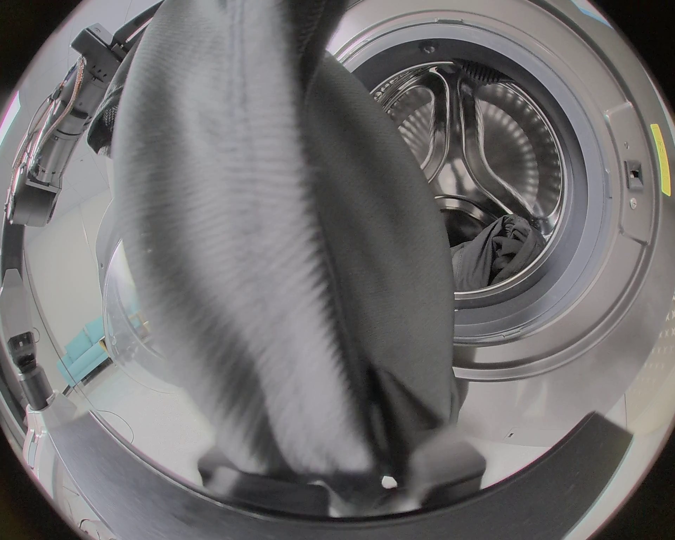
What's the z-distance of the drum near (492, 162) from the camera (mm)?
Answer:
around 266 millimeters
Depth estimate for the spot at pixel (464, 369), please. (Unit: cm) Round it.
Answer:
around 19 centimeters
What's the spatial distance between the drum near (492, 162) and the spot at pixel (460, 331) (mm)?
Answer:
around 343 millimeters
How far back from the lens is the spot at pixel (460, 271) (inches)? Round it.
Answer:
around 12 inches
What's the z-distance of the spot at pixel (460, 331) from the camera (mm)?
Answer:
around 183 millimeters
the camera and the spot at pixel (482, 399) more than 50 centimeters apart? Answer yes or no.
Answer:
no
